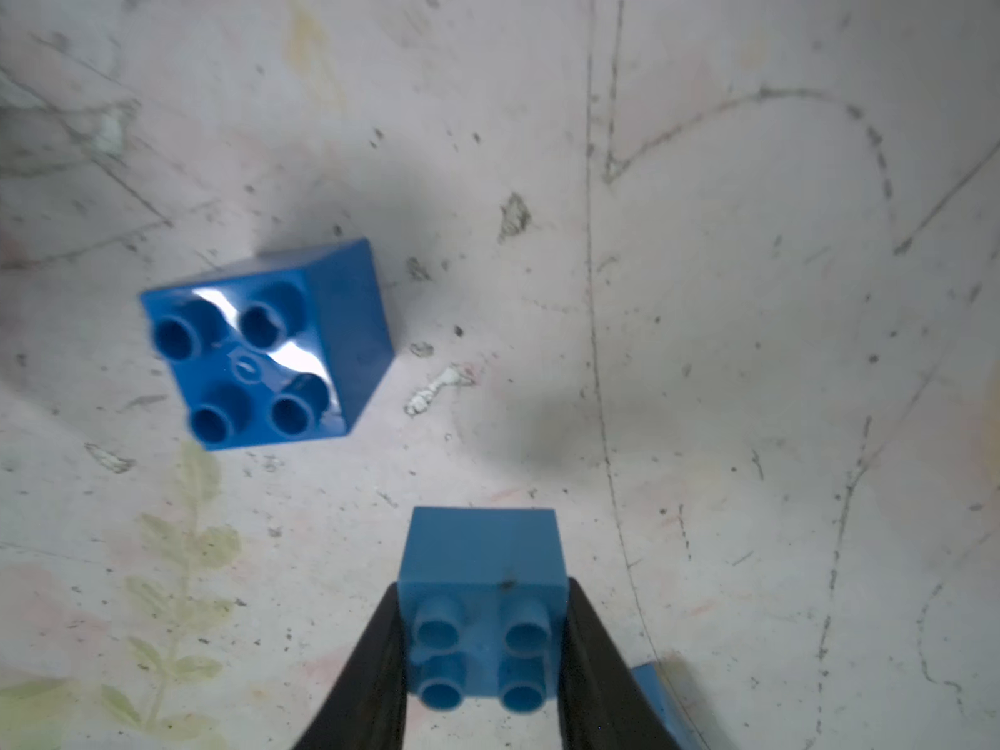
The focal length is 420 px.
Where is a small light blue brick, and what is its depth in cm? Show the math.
Position in the image: (483, 579)
Edge pixels: (401, 608), (566, 611)
Size in pixels = √((566 − 401)² + (611 − 608)²) = 165 px
Actual size ≈ 3.1 cm
Depth = focal length × actual size ÷ size in pixels = 420 × 3.1 ÷ 165 = 7.9 cm
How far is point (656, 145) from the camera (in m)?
0.10
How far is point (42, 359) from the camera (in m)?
0.12
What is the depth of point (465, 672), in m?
0.08
